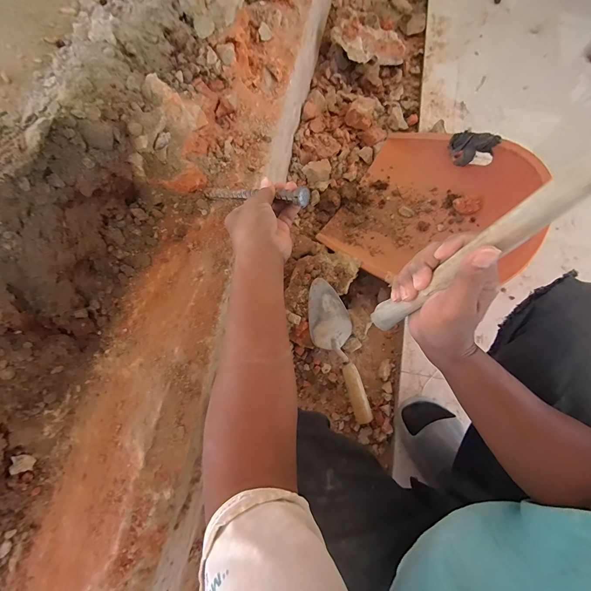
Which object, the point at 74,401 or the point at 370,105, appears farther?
the point at 370,105

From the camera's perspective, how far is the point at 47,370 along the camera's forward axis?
1.192ft

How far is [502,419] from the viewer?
302mm

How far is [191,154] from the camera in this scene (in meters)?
0.473

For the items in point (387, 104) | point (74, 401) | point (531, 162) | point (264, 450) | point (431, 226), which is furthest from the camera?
point (387, 104)

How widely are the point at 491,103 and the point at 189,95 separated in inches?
35.12

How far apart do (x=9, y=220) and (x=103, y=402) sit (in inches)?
9.35

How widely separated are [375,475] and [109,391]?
353 millimetres

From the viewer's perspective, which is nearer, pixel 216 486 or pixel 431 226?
pixel 216 486

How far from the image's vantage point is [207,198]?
471 millimetres

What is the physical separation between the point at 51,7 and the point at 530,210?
69.5cm

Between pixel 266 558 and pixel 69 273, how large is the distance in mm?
399

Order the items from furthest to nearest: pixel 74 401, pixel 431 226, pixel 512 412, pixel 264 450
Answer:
pixel 431 226 > pixel 74 401 > pixel 512 412 > pixel 264 450

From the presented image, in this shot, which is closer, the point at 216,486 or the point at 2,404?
the point at 216,486

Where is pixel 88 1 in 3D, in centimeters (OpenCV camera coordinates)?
(-32.1, -45.5, 47.3)

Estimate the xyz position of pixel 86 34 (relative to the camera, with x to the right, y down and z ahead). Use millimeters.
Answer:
(-279, -348, 408)

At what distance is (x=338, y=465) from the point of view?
0.339m

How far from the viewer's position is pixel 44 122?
0.345 m

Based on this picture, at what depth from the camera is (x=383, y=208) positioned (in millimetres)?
769

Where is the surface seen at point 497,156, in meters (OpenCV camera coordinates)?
(0.443, -0.304, 0.668)

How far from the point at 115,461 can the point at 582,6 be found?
1827 mm

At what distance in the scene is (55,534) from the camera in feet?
1.156

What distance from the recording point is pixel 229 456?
241 millimetres
